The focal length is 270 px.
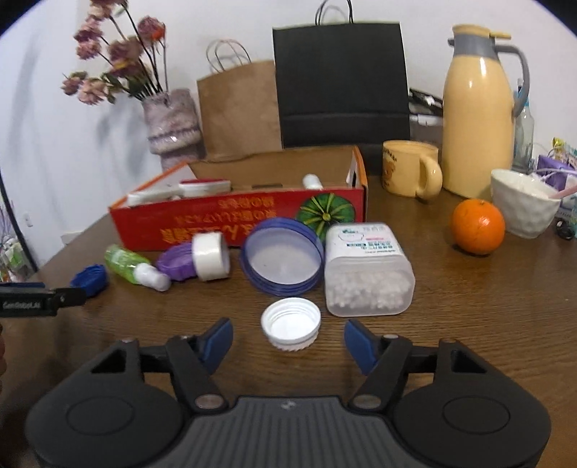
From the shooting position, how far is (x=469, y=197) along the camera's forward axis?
0.37 meters

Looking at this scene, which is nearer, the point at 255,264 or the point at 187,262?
the point at 255,264

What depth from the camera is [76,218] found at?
2.948ft

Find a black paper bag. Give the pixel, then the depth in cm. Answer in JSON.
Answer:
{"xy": [341, 83], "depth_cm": 42.5}

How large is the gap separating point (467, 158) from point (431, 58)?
0.31 m

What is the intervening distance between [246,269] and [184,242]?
128 millimetres

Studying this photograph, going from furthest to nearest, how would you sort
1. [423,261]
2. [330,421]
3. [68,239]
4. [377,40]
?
[68,239] > [377,40] > [423,261] > [330,421]

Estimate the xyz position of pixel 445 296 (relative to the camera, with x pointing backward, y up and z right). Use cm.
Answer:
(-20.4, -3.2, 13.5)

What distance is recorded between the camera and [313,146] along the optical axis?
506 millimetres

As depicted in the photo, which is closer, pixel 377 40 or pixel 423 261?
pixel 423 261

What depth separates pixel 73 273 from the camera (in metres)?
0.31

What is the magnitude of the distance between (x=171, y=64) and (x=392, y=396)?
80.6 centimetres

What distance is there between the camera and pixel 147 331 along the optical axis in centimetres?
20.8

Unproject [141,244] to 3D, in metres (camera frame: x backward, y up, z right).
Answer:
(-0.329, 0.021, -0.205)

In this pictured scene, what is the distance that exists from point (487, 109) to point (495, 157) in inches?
3.15

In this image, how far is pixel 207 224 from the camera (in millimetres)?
289

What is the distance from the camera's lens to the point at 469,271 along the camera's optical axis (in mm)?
225

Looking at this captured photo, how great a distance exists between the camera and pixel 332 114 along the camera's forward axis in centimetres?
46.4
